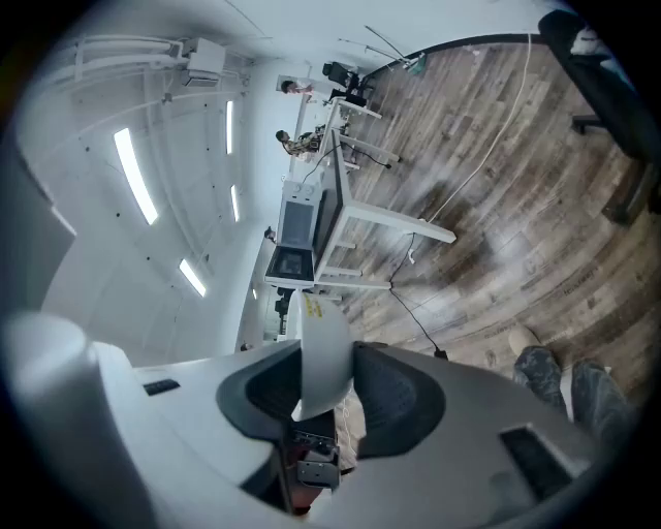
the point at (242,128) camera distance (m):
3.1
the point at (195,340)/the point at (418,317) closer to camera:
point at (418,317)
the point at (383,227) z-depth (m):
1.6
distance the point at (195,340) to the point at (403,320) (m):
4.4
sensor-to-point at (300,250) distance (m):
1.0
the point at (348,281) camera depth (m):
1.3
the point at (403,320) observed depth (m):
1.2
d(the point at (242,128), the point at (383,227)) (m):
4.6
